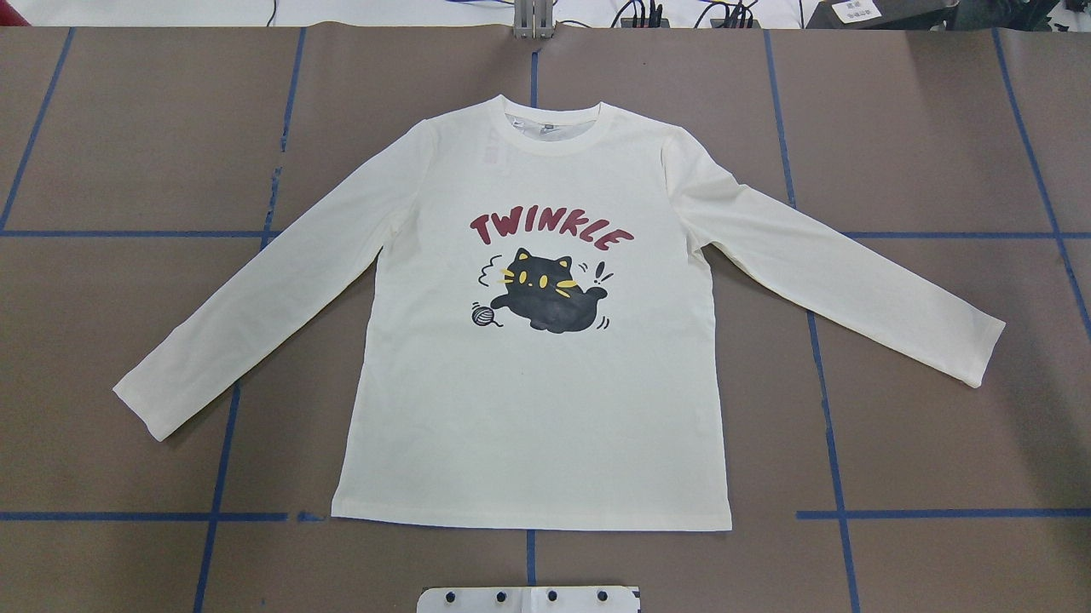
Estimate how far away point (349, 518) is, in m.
0.75
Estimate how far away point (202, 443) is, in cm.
78.5
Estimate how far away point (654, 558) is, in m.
0.74
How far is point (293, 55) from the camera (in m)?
1.02
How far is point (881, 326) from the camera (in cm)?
85.1
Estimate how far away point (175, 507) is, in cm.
75.7
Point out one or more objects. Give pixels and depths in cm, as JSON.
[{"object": "aluminium frame post", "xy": [533, 19], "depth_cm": 99.1}]
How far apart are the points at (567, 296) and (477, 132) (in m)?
0.32
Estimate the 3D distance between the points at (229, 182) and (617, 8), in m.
0.78
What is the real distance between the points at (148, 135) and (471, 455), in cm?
72.7
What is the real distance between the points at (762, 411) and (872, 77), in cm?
63.0
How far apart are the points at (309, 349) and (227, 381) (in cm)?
11.5
